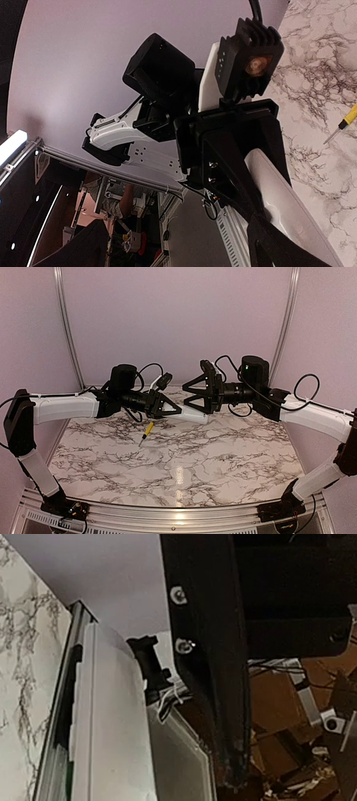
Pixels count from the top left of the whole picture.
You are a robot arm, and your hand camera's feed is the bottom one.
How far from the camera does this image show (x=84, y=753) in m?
0.09

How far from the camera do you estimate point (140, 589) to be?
2.366 ft

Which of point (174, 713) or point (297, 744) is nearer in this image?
point (174, 713)

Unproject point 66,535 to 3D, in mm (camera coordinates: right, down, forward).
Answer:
(-186, -221, 636)

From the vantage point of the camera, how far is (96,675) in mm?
116

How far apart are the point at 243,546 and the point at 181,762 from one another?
771mm

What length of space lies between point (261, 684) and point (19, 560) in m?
2.14

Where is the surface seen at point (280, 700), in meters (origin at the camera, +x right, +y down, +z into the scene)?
(0.687, 0.225, 2.687)

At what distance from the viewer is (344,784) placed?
0.80m

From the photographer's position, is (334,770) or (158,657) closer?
(158,657)

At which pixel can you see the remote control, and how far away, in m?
(115,798), 0.082 m

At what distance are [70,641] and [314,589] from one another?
0.54 m

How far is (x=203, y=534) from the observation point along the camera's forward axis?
0.369ft

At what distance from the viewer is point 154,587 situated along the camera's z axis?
0.72m

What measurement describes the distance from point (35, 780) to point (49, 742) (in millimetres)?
65

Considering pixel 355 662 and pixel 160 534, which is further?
pixel 355 662

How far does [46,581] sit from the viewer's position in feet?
2.25

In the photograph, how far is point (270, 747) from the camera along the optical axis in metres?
2.95
